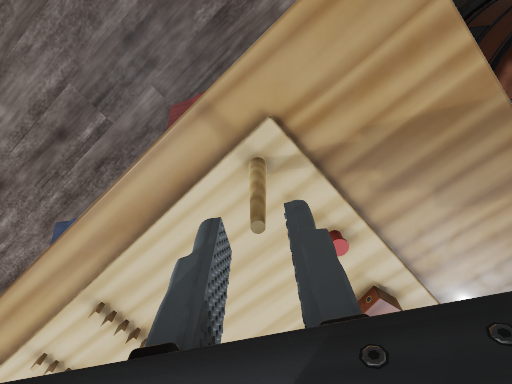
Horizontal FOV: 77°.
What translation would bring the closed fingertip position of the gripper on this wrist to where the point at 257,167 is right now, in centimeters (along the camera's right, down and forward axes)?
(0.1, -3.3, 5.9)

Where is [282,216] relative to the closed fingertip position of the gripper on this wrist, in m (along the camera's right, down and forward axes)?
(0.020, 0.002, 0.097)

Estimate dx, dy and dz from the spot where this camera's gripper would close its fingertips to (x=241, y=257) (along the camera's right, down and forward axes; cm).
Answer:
(-1.2, 3.7, 11.2)

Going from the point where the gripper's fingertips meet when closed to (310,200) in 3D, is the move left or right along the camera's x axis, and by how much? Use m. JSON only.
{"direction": "right", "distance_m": 0.041}

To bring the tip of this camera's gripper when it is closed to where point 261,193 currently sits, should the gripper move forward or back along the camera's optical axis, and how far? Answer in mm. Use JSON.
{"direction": "forward", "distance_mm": 24}

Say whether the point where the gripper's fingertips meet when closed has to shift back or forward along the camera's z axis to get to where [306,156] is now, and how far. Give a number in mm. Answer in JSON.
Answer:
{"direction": "forward", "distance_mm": 80}

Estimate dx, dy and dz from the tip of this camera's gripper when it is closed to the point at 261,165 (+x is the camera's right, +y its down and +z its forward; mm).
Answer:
(3, -34, 64)

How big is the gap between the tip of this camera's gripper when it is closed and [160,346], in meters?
0.079

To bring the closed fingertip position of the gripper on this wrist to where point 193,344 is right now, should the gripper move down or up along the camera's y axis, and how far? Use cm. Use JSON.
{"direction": "down", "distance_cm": 2.2}

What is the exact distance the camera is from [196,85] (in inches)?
41.65

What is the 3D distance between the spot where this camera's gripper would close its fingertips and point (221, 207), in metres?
0.098

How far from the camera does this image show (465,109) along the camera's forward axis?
0.225m

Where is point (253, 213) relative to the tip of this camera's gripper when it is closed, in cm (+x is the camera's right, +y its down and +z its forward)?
(-0.2, -0.6, 0.5)

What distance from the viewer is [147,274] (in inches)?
10.65

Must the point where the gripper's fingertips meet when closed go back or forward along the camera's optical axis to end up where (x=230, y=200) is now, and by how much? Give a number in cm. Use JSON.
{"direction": "forward", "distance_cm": 9.2}

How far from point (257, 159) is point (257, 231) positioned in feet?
0.280

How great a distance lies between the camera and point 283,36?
207 mm

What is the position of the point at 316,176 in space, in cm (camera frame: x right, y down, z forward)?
(4.4, -1.1, 23.6)
